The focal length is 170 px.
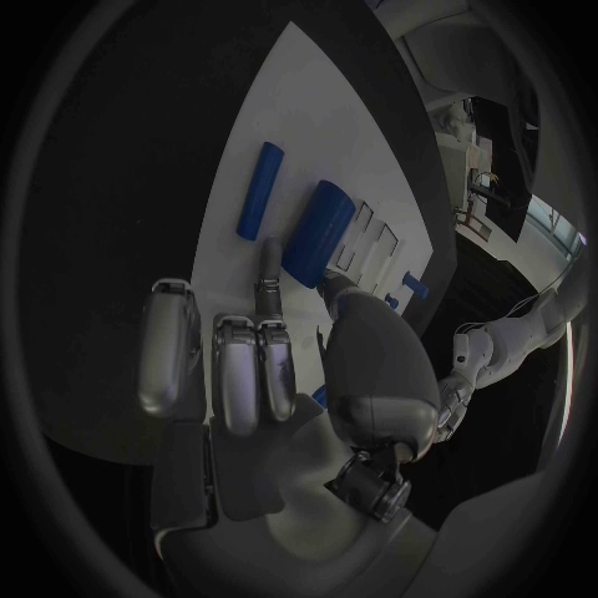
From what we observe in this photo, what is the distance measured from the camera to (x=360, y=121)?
4.23 inches

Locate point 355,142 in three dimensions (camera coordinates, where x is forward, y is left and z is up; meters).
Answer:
(0.115, -0.052, 0.107)

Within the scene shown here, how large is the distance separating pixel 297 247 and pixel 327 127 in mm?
80

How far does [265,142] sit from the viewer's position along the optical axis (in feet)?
0.27

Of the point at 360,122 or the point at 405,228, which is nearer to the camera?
the point at 360,122

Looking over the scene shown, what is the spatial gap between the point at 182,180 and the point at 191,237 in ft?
0.10

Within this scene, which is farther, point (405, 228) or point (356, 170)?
point (405, 228)

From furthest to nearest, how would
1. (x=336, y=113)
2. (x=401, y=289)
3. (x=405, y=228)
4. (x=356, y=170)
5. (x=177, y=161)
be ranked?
(x=401, y=289) → (x=405, y=228) → (x=356, y=170) → (x=336, y=113) → (x=177, y=161)

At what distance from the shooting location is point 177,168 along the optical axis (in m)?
0.08

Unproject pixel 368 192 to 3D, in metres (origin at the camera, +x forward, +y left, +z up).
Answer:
(0.144, -0.072, 0.084)

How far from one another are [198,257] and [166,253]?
2.4cm

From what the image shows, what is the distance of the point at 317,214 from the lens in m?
0.10

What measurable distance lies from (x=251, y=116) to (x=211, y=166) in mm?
35

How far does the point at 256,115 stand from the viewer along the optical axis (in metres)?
0.08

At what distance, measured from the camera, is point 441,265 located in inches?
14.40

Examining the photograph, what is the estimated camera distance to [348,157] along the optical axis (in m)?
0.12

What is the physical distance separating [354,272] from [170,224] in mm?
162

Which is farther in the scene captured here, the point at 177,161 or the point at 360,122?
the point at 360,122

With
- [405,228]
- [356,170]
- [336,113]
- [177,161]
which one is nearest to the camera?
[177,161]

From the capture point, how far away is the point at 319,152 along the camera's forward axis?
0.11 meters

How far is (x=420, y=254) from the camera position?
25.5cm

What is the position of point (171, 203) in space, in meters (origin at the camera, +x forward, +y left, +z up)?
(0.083, 0.078, 0.048)

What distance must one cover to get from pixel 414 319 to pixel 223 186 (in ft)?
1.66
